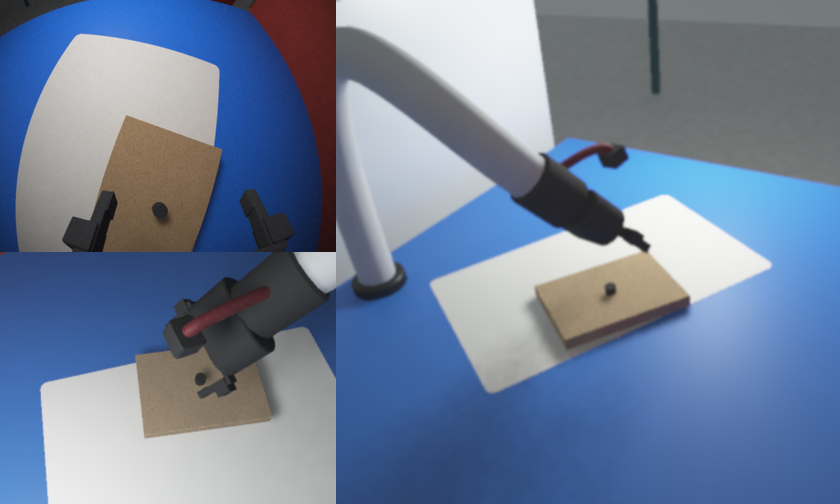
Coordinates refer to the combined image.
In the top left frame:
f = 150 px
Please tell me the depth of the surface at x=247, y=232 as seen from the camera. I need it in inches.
7.7 in

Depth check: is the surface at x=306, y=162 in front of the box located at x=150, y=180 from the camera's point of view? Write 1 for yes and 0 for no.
0

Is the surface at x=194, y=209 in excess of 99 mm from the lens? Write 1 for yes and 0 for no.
1

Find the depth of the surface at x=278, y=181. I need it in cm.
23.5 cm

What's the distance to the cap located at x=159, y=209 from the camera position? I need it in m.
0.153 m

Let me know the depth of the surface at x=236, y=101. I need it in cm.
25.7 cm

